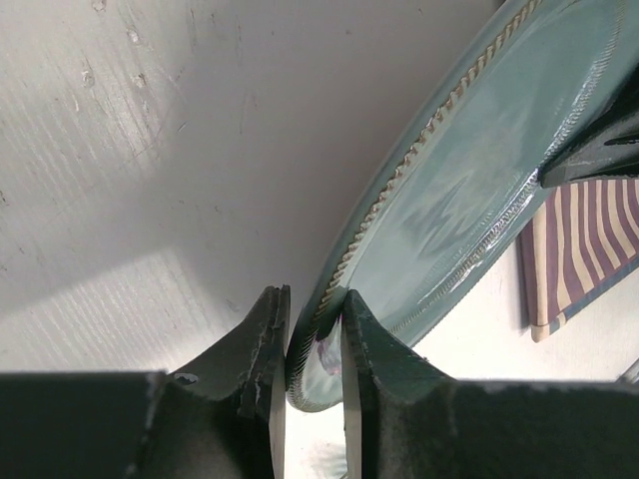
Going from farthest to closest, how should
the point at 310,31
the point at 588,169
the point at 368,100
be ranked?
the point at 588,169, the point at 368,100, the point at 310,31

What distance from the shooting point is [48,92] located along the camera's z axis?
0.141 metres

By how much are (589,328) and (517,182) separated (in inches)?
10.43

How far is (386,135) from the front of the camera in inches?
8.53

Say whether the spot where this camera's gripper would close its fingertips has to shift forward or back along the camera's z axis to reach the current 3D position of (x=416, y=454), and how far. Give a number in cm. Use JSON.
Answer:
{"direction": "back", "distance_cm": 11.0}

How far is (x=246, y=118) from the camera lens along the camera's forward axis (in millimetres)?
177

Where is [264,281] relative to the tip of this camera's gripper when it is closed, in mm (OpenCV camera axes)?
(-26, -4, 56)

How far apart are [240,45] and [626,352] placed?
54.8cm

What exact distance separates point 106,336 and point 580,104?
0.802ft

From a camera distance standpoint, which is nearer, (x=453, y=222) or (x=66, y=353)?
(x=66, y=353)

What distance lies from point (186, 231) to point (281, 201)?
44mm

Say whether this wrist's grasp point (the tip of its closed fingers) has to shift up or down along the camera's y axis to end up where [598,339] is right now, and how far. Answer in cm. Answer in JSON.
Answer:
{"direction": "down", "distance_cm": 7.8}

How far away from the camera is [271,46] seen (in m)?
0.174

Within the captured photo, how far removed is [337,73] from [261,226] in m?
0.075

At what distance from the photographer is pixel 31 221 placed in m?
0.149

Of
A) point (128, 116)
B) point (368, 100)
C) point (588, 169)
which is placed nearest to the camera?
point (128, 116)

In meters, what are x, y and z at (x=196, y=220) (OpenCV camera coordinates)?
(-0.050, -0.007, 0.179)

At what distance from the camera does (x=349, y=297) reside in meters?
0.128

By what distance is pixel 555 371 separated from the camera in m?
0.408

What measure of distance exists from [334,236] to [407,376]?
0.146 metres

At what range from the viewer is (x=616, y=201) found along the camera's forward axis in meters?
0.355

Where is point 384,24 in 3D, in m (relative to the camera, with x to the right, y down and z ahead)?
(0.030, -0.096, 0.197)

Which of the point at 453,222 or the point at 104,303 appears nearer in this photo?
the point at 104,303

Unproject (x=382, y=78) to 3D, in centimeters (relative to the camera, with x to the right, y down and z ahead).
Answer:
(3.0, -7.5, 20.5)

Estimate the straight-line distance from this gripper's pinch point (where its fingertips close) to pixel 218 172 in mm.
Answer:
72

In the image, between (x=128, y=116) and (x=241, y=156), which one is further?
(x=241, y=156)

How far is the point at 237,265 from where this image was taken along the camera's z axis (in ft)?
0.639
